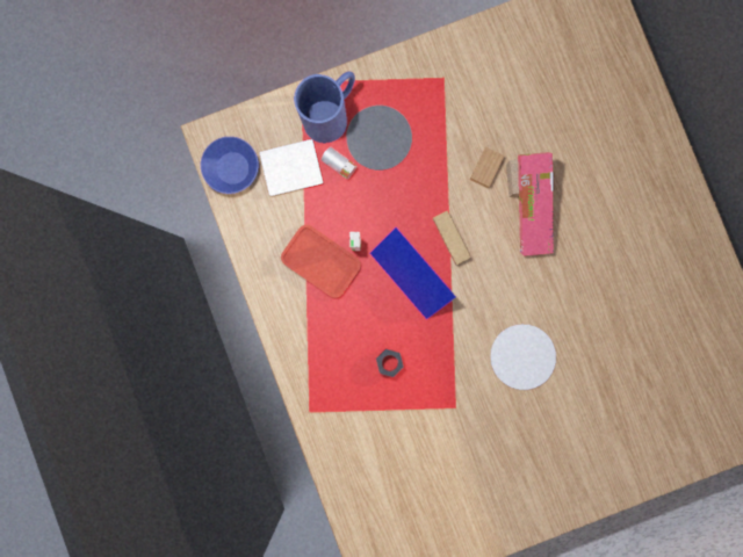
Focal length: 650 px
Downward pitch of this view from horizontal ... 87 deg
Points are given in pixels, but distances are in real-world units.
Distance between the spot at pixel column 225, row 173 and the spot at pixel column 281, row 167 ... 9 cm
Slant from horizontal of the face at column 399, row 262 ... 47 deg
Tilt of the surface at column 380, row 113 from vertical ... 90 deg
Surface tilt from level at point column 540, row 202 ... 19 deg
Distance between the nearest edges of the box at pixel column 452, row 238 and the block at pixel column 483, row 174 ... 6 cm
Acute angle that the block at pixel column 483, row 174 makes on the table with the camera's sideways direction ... 64 deg
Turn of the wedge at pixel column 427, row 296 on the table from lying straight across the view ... 49 deg
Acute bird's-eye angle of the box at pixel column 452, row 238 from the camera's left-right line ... 64 deg
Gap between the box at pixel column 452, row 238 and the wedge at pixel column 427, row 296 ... 4 cm
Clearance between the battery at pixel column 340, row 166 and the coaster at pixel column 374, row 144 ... 1 cm
